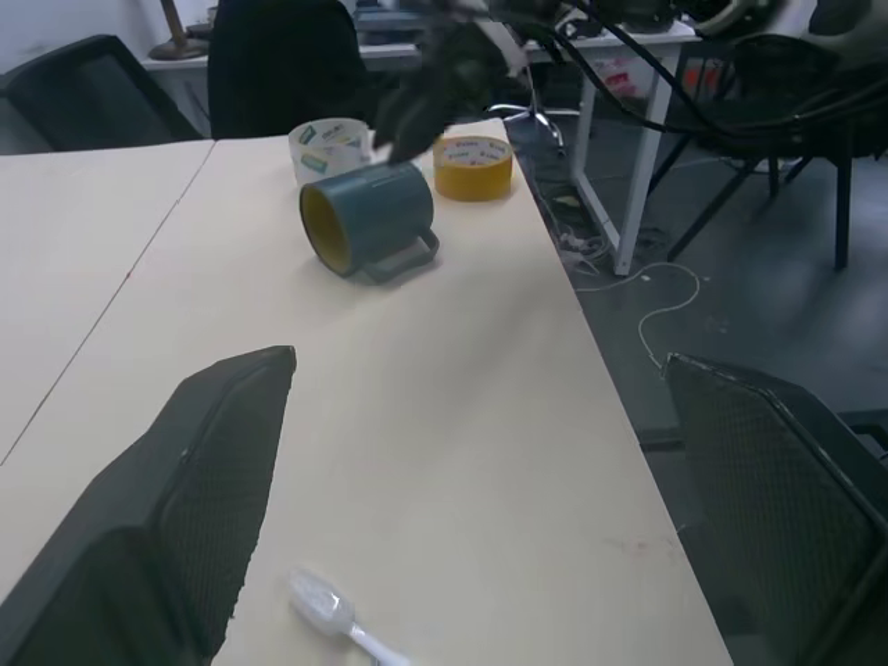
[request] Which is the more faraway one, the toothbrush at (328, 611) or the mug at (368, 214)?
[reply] That's the mug.
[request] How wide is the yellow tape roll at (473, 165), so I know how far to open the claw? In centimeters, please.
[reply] Looks like 8.3 centimeters.
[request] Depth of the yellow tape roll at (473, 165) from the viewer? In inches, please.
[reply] Maybe 23.1 inches.
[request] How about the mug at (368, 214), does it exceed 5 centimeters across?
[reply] Yes.
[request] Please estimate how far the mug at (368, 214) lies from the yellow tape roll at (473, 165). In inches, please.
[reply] It comes to 7.3 inches.
